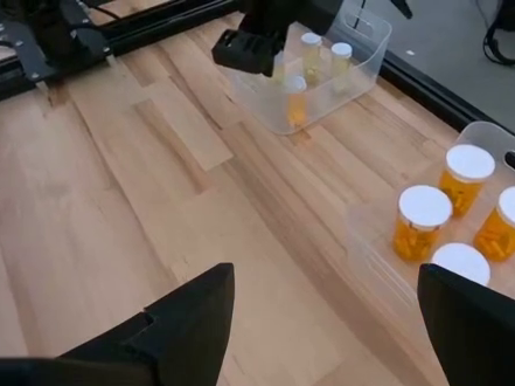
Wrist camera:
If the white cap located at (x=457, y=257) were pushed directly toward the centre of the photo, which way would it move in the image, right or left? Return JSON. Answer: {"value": "left"}
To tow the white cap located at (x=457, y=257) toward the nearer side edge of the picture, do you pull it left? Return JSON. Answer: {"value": "no"}
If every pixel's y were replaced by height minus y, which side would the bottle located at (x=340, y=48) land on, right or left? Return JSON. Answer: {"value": "right"}
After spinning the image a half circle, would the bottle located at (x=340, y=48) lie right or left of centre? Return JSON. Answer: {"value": "left"}
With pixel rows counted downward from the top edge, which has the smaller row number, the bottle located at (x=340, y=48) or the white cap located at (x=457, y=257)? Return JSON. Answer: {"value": "the bottle"}
